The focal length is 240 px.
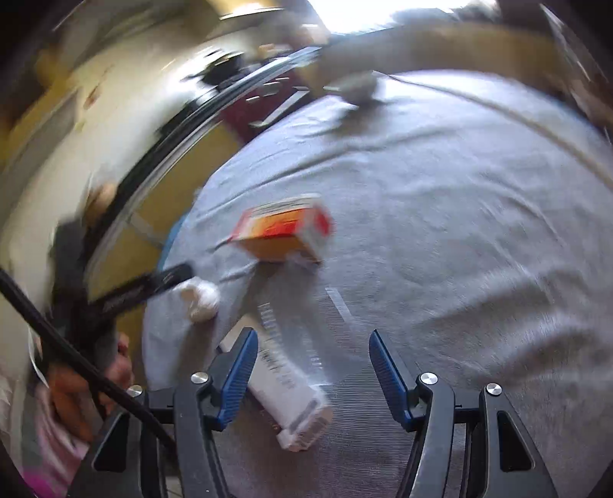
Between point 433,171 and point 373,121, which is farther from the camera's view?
point 373,121

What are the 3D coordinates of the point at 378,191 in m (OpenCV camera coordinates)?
(0.070, -0.081, 0.227)

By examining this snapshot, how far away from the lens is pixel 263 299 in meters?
0.22

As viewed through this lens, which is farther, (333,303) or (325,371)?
(333,303)

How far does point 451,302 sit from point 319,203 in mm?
134

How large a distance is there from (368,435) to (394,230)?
0.525 feet

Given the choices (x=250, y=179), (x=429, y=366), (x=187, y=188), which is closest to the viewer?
(x=429, y=366)

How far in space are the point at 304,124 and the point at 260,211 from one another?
35.8 centimetres

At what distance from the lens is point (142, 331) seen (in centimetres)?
30.9

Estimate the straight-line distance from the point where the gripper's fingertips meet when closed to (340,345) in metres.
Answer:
0.04

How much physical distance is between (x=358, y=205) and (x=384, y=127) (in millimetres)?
178

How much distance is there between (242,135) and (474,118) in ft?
2.30

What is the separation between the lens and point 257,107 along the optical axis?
70.9 cm

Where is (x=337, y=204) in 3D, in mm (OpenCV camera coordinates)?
(29, -70, 246)

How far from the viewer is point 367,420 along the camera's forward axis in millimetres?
122

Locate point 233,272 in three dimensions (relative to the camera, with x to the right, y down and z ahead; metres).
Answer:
(-0.090, 0.003, 0.266)

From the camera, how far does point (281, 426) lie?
0.13 meters

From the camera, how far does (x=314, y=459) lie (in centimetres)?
12.0

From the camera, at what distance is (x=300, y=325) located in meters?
0.18

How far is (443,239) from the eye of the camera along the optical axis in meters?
0.17

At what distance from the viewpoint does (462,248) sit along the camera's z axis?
15.3 cm

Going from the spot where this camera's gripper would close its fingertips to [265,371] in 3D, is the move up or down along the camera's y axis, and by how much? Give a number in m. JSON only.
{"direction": "down", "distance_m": 0.037}

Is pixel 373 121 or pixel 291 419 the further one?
pixel 373 121

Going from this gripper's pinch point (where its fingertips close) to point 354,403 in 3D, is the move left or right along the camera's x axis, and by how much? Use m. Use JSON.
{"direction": "right", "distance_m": 0.027}

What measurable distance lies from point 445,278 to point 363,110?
15.20 inches

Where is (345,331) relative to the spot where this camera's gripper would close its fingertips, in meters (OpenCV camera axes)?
(0.024, 0.008, 0.036)

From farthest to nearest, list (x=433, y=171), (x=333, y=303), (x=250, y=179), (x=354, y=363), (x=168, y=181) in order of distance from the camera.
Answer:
(x=168, y=181), (x=250, y=179), (x=433, y=171), (x=333, y=303), (x=354, y=363)
